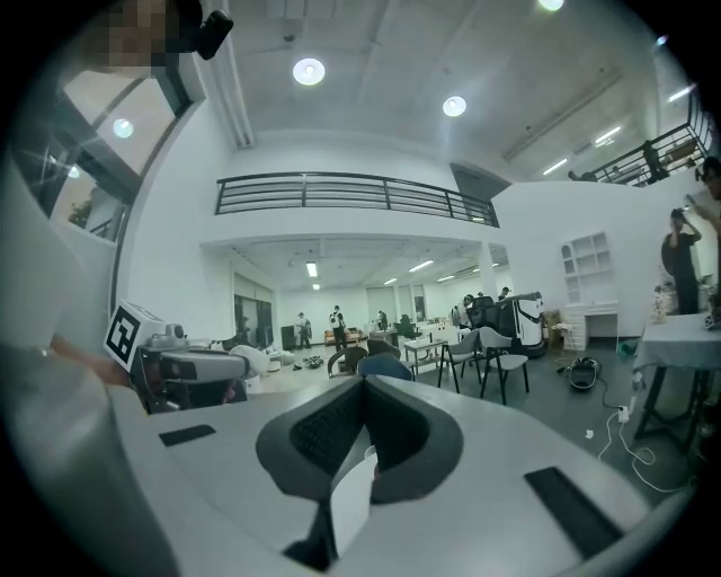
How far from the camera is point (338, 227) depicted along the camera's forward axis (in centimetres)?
272.5

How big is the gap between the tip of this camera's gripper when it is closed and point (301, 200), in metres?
3.408

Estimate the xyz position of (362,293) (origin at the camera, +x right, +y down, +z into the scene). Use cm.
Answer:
(-1.1, 18.9, 692.3)

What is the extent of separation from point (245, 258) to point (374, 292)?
184.06 inches

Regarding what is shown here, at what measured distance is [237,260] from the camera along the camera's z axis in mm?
3432

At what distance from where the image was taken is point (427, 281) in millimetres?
6676

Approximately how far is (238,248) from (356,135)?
382.0 cm

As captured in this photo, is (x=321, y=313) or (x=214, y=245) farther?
(x=321, y=313)

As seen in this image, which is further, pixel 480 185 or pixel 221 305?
pixel 480 185

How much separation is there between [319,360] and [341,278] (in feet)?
9.428

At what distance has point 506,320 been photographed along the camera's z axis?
256.1 centimetres

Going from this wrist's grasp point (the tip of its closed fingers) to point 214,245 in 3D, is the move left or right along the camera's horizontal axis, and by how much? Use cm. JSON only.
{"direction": "left", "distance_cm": 251.6}

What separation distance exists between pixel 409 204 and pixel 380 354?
3254mm

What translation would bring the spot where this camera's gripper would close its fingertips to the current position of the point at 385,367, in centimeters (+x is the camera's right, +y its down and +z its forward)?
(19.1, 56.8, 115.3)

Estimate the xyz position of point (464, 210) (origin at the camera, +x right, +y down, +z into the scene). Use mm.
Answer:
(2738, -2114, 3920)

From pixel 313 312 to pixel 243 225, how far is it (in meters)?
4.472

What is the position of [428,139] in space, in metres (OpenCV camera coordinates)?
(1.861, -4.217, 3.683)

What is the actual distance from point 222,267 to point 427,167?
560.5 cm

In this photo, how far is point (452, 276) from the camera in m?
6.666

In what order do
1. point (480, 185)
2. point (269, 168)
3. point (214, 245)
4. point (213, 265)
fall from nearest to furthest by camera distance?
point (214, 245)
point (213, 265)
point (269, 168)
point (480, 185)

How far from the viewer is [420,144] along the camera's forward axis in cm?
361.4

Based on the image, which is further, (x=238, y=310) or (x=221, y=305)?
(x=238, y=310)

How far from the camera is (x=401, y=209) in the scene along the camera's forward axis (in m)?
3.374

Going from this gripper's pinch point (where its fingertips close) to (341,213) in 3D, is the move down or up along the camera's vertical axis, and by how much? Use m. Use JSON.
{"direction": "up", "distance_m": 1.350}

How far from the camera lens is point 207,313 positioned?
234.9 cm

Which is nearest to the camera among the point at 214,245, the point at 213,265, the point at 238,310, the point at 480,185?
the point at 214,245

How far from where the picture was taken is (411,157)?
3852 mm
